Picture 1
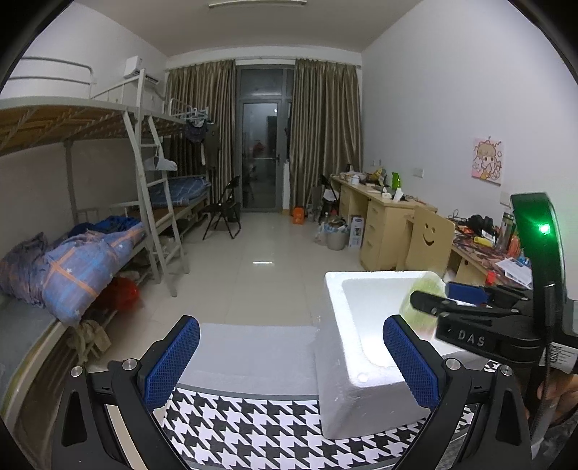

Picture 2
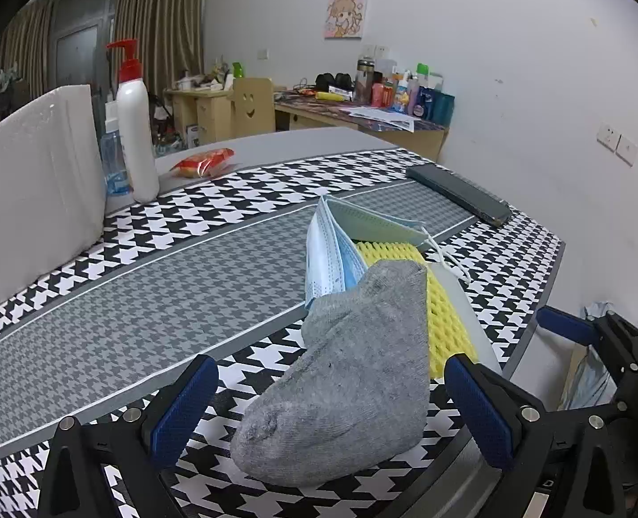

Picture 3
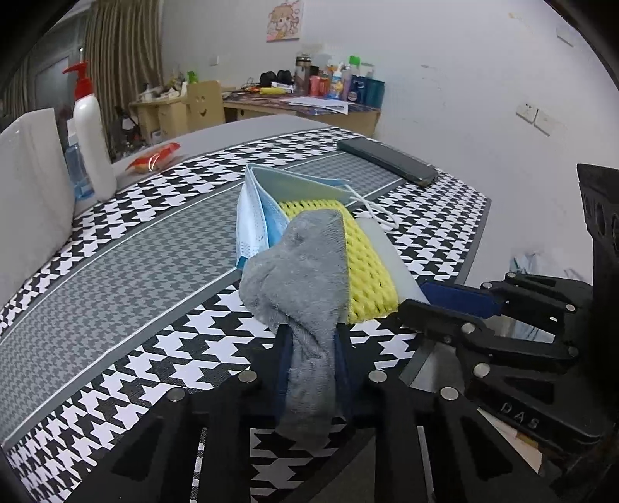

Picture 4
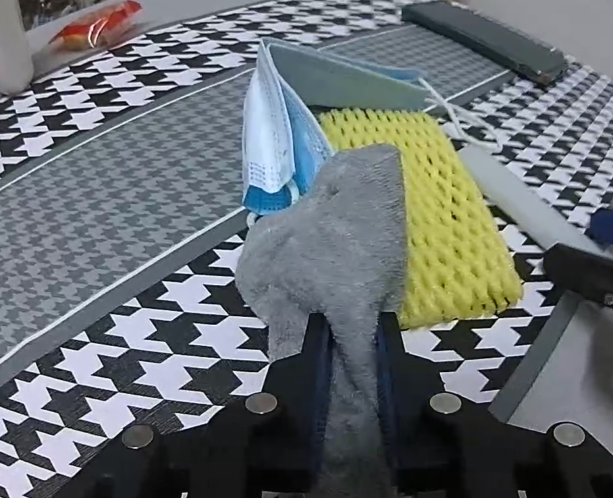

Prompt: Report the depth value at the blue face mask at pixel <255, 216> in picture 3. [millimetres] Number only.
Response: 153

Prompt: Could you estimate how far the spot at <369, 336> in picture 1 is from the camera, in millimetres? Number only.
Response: 313

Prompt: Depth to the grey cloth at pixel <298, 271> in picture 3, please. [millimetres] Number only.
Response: 116

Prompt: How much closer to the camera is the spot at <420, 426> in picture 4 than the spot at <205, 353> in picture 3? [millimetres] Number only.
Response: 42

